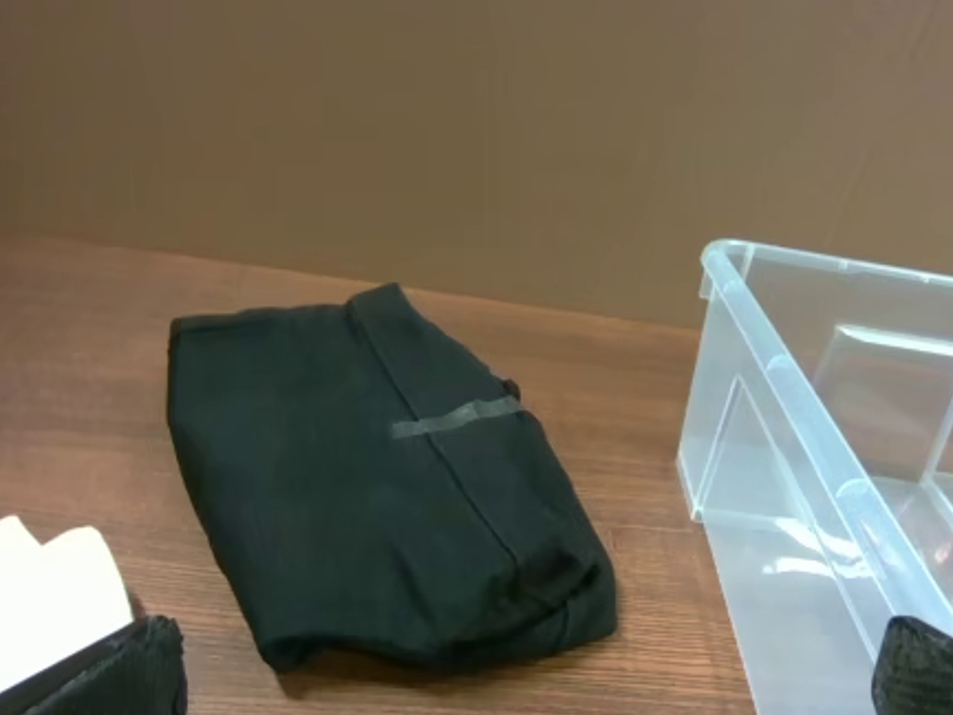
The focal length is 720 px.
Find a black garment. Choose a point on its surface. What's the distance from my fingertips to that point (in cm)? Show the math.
Where the fingertips would meet: at (530, 652), depth ≈ 9.5 cm
Black garment: at (409, 550), depth ≈ 29.3 cm
Ahead = object depth - fingertip depth = 29.3 - 9.5 = 19.8 cm
Right of the fingertips ≈ -5.2 cm
Down from the fingertips ≈ 2.8 cm
Total distance = √(ahead² + right² + down²) = √(19.8² + (-5.2)² + 2.8²) = 20.7 cm
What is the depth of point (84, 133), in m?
0.544
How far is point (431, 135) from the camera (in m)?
0.545
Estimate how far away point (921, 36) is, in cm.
50.6
